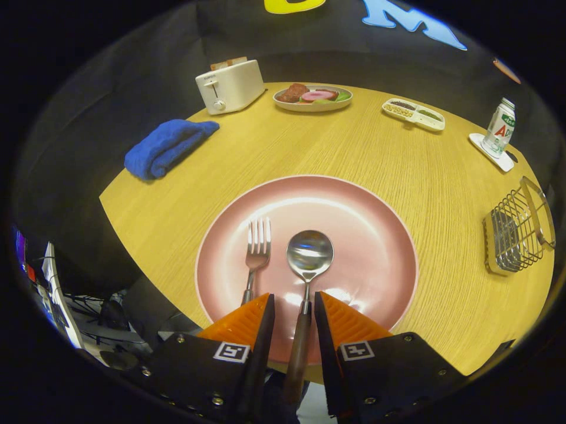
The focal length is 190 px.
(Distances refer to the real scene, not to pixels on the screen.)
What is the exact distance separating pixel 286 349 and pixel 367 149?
0.320 meters

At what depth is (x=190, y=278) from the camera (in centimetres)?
19.0

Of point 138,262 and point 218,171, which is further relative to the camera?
point 218,171

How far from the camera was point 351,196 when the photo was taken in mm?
194

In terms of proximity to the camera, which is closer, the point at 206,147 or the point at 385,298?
the point at 385,298

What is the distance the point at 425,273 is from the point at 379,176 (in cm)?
15.6

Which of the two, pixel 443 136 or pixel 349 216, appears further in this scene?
pixel 443 136

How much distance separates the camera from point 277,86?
0.613 m

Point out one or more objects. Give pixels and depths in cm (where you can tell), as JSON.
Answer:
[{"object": "fork", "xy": [257, 250], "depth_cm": 18.7}, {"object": "small divided tray", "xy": [413, 113], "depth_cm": 33.1}, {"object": "spoon", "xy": [308, 259], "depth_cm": 17.3}, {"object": "white toaster", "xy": [229, 85], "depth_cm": 36.9}, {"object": "bottle", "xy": [500, 126]}, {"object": "white coaster", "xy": [501, 162]}]

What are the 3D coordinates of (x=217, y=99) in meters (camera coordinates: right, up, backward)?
(-0.175, 0.338, -0.402)

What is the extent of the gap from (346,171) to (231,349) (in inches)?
10.09

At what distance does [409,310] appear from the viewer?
12.9cm

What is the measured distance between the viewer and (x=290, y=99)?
417 mm

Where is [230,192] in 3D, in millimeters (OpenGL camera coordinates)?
(-73, 31, -259)

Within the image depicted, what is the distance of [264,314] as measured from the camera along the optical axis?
108mm

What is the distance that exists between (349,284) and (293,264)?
5.6 centimetres

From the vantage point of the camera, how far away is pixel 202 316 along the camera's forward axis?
0.527 ft

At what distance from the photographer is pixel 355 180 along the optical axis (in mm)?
237
